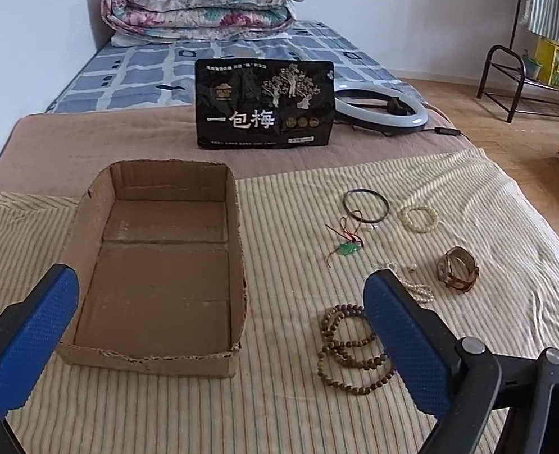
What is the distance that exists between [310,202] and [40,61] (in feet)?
2.35

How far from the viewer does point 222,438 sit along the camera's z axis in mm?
258

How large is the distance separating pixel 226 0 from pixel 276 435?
125.8 cm

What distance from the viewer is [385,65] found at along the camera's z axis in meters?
1.85

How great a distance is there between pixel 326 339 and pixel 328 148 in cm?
37.0

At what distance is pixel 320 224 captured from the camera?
460mm

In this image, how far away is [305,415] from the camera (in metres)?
0.28

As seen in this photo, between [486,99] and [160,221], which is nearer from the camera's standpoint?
[160,221]

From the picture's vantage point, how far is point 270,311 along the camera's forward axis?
0.36 m

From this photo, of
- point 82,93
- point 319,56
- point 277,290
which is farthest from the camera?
point 319,56

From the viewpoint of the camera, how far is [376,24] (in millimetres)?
1657

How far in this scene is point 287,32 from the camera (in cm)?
131.0

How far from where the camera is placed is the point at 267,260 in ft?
1.33

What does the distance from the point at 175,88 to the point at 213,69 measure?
304mm

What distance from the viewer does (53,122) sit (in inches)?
22.38

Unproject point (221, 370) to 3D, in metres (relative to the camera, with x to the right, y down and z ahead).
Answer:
(-0.045, 0.123, 0.275)

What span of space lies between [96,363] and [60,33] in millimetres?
909

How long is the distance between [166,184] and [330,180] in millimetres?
244

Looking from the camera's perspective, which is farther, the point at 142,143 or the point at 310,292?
the point at 142,143

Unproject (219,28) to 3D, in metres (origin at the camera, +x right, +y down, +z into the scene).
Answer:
(-0.198, -0.718, 1.101)

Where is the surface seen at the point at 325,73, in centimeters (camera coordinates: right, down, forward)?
(8.5, -25.4, 54.1)

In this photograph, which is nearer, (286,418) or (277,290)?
(286,418)

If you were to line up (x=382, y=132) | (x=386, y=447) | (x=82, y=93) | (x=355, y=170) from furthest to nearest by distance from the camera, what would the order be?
(x=82, y=93), (x=382, y=132), (x=355, y=170), (x=386, y=447)
